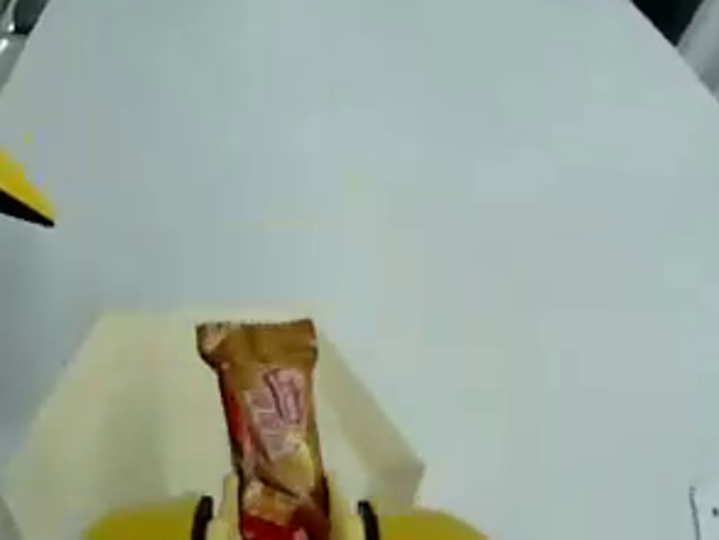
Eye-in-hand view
[request] Which is at a greater distance from the camera, the spot at pixel (582,131) or the cream hexagonal tray at pixel (92,445)?
[reply] spot at pixel (582,131)
[request] Distance from camera: which is greater, the spot at pixel (474,347) or the spot at pixel (268,15)?
[reply] spot at pixel (268,15)
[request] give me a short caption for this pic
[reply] Gripper holding a wrapped snack
[request] Next: depth of the spot at pixel (614,344) minus depth of the spot at pixel (150,457). Give it in m. Leave out the unit.
[reply] 0.145
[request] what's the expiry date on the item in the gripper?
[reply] Can't tell from the photo
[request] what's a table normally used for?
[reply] Putting things on or working at
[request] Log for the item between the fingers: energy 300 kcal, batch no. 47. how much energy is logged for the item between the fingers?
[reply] 300 kcal
